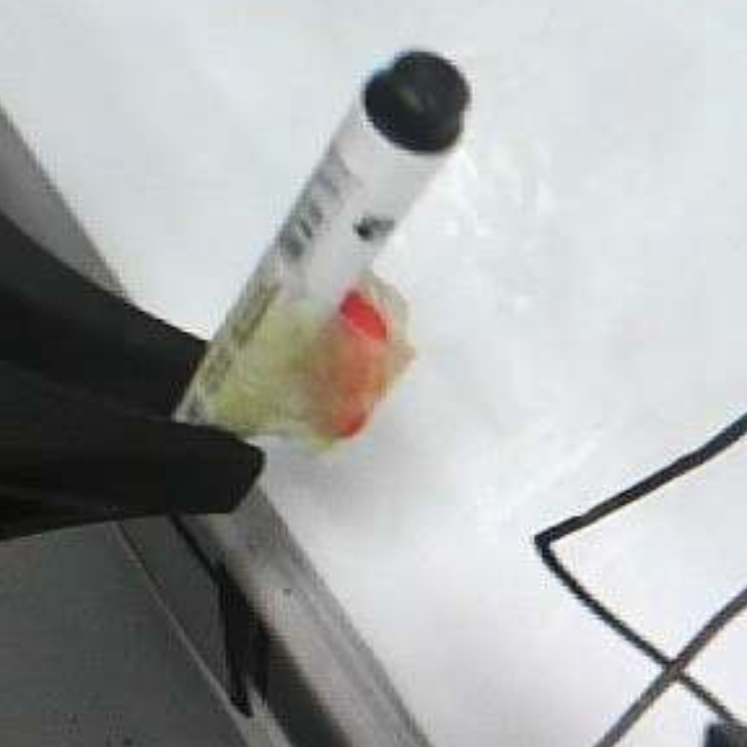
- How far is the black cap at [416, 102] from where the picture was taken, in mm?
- ~174 mm.
